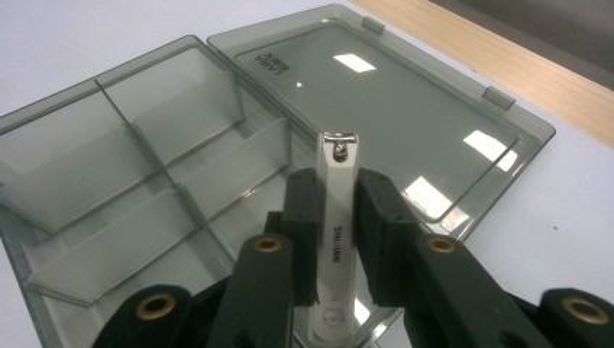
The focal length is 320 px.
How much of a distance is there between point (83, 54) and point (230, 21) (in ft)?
0.40

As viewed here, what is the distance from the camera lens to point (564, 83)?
26.8 centimetres

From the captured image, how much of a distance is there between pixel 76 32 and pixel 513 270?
0.36 meters

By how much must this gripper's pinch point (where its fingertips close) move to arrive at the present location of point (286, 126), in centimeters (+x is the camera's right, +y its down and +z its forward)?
(-1.9, -3.1, 5.1)

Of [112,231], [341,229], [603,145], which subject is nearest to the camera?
[341,229]

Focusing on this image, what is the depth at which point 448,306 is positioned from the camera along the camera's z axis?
0.05 m

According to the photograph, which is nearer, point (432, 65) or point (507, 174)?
point (507, 174)

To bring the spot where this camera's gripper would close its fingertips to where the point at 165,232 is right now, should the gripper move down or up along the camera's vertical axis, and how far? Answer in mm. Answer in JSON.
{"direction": "down", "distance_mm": 22}

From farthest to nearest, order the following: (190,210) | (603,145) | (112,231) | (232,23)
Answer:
(232,23) → (603,145) → (190,210) → (112,231)

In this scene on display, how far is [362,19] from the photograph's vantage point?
0.27 m

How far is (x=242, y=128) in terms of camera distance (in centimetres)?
20.8

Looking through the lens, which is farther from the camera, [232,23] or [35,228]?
[232,23]

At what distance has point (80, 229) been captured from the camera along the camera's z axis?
170 mm

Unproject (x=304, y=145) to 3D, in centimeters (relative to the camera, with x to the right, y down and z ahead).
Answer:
(-0.1, -1.6, 17.9)

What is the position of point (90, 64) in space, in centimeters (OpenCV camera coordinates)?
(-17.0, -8.6, 24.6)

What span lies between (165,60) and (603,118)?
32.5cm

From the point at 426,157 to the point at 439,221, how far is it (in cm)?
4.4

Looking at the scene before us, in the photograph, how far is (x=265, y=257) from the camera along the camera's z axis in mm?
63

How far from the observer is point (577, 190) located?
7.44 inches

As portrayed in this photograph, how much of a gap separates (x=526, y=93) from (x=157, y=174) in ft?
0.95

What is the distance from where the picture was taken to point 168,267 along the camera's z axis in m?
0.16

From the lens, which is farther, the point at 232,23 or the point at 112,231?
the point at 232,23

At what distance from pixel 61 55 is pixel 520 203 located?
0.35 metres

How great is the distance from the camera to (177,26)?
0.902 feet

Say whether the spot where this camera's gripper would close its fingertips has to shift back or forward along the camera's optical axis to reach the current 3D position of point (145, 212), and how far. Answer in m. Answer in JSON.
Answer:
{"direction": "forward", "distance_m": 0.021}

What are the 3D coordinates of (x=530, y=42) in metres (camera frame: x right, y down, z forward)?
(0.968, -0.566, 1.348)

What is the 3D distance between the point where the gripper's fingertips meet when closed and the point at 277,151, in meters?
0.07
